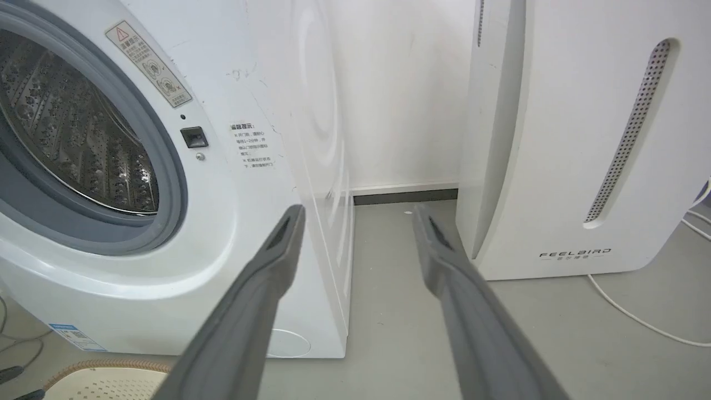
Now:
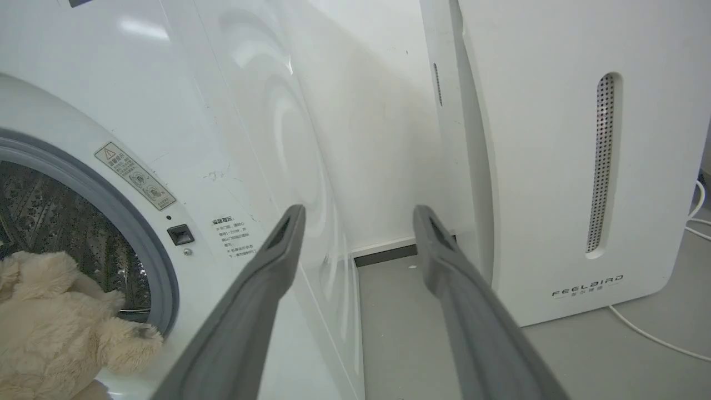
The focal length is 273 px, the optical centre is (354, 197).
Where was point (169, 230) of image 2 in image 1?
[182, 130]
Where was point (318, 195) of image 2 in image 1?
[330, 125]
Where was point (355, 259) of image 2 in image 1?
[354, 197]
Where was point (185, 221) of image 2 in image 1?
[200, 124]
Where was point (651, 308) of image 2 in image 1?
[627, 283]
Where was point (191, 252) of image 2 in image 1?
[204, 157]
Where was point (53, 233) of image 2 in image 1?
[52, 126]
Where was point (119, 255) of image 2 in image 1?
[120, 158]
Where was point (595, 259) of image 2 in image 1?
[590, 229]
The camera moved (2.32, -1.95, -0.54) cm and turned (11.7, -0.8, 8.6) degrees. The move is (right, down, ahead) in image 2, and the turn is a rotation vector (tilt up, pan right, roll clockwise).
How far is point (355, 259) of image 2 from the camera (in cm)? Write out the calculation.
Match in image 1: (354, 197)
Lens distortion: small
With the camera's turn undone = (354, 197) rotated by (-11.7, 0.8, -8.6) degrees = (362, 253)
Parallax in x = 362 - 355 = 7 px, too small to triangulate
Depth by eye: about 91.3 cm
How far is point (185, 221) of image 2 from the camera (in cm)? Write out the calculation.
Match in image 1: (200, 124)
Lens distortion: small
With the camera's turn undone = (200, 124) rotated by (-11.7, 0.8, -8.6) degrees = (204, 204)
Parallax in x = 204 - 185 = 19 px
Pixels from centre = 204 - 354 = -150 px
Depth = (focal length * move right - pixels from centre * move ahead) / parallax = (273 * 2.32 - (-150) * (-0.54)) / 19 = (633.36 - 81) / 19 = 552.36 / 19 = 29.1 cm
